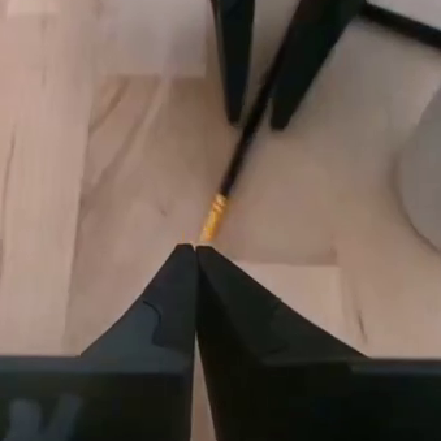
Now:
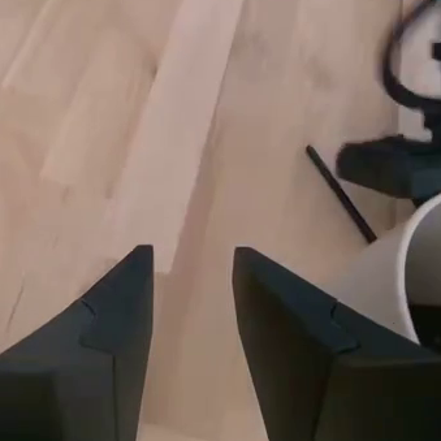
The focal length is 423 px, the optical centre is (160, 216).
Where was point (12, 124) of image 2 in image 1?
out of view
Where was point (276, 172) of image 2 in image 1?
out of view
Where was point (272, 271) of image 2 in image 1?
on the gripper
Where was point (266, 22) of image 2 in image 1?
out of view
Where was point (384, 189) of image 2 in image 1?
moved
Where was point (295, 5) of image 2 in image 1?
out of view
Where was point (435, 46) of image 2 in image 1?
out of view
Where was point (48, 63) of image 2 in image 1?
out of view
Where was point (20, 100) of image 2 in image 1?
out of view
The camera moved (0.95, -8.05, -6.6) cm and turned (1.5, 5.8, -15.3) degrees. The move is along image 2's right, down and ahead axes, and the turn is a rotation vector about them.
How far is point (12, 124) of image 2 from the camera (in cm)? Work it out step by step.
Same point in image 1: out of view, so can't triangulate
Depth by eye ≈ 26.0 cm
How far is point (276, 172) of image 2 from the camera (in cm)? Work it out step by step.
Same point in image 1: out of view, so can't triangulate
Depth by eye ≈ 28.0 cm
